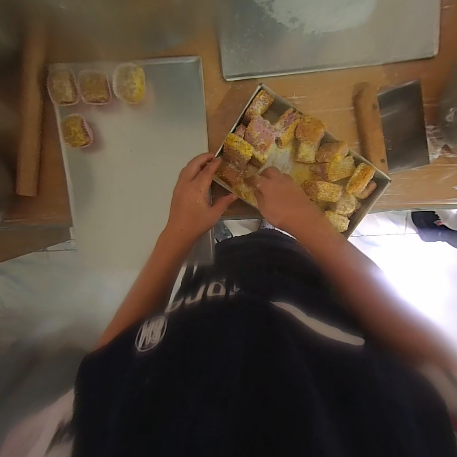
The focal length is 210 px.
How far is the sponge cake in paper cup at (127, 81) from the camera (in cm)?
34.2
